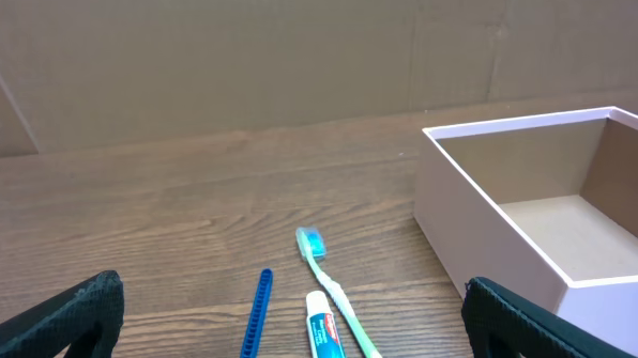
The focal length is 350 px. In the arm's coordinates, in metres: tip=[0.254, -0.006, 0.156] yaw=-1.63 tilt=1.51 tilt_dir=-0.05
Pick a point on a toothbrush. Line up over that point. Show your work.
Toothbrush: pixel (327, 283)
Going straight down, the gripper lands: below the picture
Gap right in the picture ≈ 0.012 m
Gap up in the picture ≈ 0.139 m
Picture right, in the arm's axes = (cos(yaw), sin(yaw)) = (cos(-1.63), sin(-1.63)) = (-0.059, -0.998)
Picture up, in the arm's axes = (-sin(yaw), cos(yaw)) = (0.998, -0.059)
Move = gap right × picture right + gap up × picture up = 0.012 × (-0.059, -0.998) + 0.139 × (0.998, -0.059) = (0.138, -0.020) m
New position = tip + move = (0.254, -0.006) + (0.138, -0.020) = (0.392, -0.026) m
Length of the move = √(0.138² + (-0.020)²) = 0.139 m
Already lined up (within 0.02 m)? 0.139 ≥ 0.02, so no
